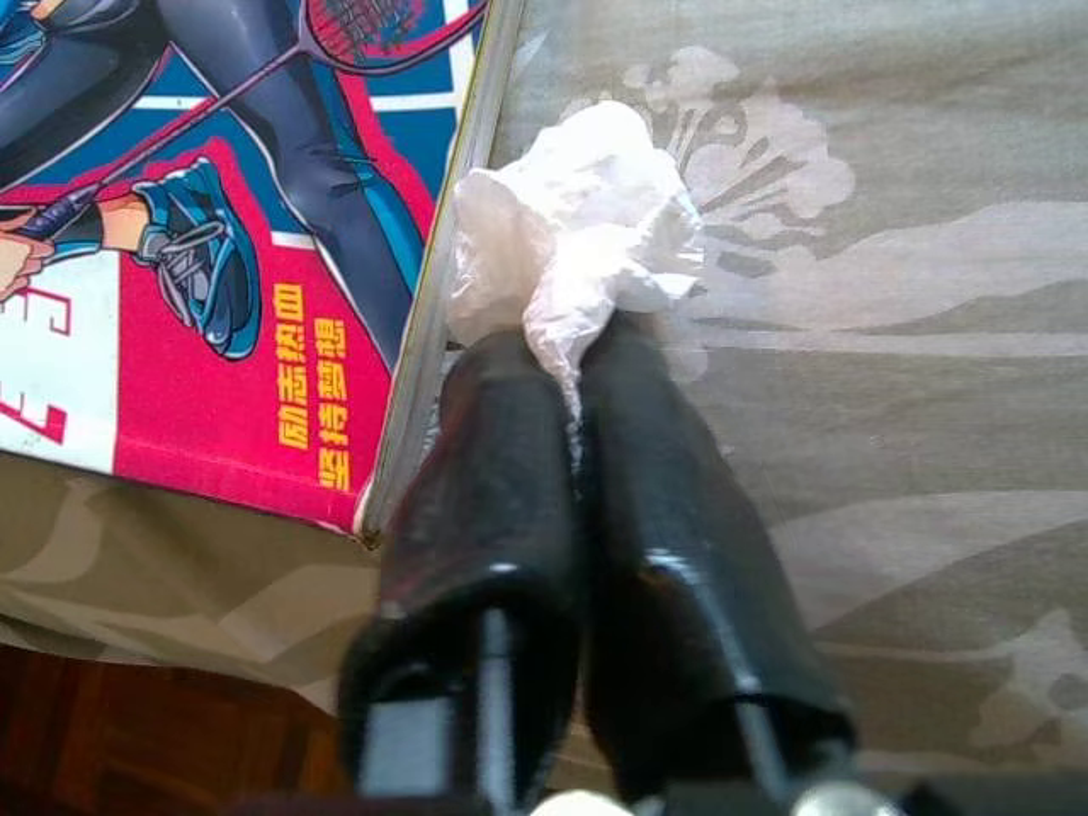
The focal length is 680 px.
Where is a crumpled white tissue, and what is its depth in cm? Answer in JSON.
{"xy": [578, 238], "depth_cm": 9.9}
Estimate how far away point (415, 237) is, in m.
0.107
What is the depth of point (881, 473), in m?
0.093
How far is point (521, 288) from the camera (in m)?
0.103
